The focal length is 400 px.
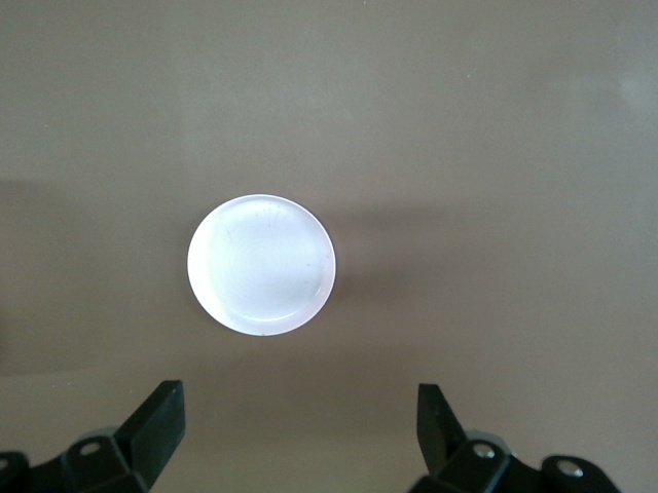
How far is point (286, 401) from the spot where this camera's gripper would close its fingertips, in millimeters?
435

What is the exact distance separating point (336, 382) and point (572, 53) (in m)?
0.520

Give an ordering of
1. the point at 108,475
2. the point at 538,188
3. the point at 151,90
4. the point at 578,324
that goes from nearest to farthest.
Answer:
the point at 108,475
the point at 151,90
the point at 538,188
the point at 578,324

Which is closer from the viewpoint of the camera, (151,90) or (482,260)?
(151,90)

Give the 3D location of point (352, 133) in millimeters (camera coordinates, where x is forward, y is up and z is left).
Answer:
(486, 141, -25)

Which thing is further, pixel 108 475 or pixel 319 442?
pixel 319 442

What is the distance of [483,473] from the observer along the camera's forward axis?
96mm

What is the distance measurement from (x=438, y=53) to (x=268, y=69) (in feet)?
0.662

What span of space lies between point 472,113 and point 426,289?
232mm

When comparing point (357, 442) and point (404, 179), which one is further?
point (357, 442)

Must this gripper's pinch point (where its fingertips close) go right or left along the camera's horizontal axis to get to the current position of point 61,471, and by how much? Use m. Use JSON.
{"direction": "left", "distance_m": 0.058}

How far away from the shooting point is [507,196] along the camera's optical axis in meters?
0.515

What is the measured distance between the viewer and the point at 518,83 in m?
0.483

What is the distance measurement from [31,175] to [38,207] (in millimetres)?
40

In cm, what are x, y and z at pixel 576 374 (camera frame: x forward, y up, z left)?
(58.2, -18.6, -36.1)

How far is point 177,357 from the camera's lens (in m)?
0.542

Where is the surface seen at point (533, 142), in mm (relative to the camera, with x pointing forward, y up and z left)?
(500, 135, -255)

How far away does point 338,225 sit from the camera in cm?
51.1

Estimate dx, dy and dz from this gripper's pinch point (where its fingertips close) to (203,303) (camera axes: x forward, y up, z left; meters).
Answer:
(0.343, -0.010, 0.153)

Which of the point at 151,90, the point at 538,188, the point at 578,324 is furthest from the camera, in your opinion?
the point at 578,324

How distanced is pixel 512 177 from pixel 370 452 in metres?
0.442

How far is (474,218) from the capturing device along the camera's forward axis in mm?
519

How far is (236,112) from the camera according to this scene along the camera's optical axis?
473 mm

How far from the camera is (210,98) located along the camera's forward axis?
1.534 feet

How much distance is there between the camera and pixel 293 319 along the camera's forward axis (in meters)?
0.526

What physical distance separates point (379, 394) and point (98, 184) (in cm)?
46.7

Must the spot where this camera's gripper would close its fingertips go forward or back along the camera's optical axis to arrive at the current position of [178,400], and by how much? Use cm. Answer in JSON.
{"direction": "back", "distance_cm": 2.0}
